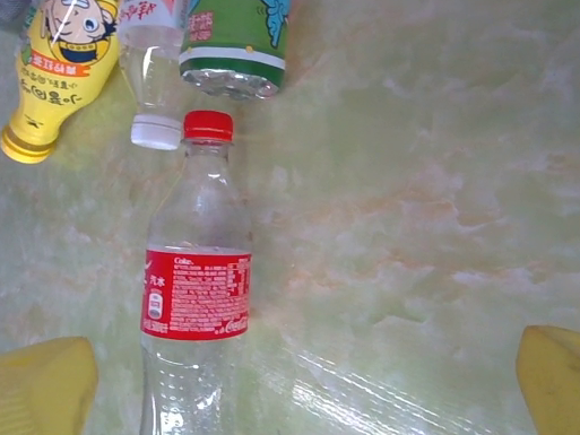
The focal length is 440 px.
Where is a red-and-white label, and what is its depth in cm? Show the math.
Pixel: (195, 293)
Endpoints: (143, 294), (248, 297)
Size in pixels = sqrt((248 - 143)^2 + (297 - 294)^2) = 105 px
Real size: about 5.8 cm
Depth = focal length * real size / size in pixels = 440 * 5.8 / 105 = 24.3 cm
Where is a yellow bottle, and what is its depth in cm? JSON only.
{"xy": [66, 60], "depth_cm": 33.3}
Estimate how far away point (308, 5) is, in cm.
28.0
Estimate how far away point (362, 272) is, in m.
0.241
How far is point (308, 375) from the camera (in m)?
0.252
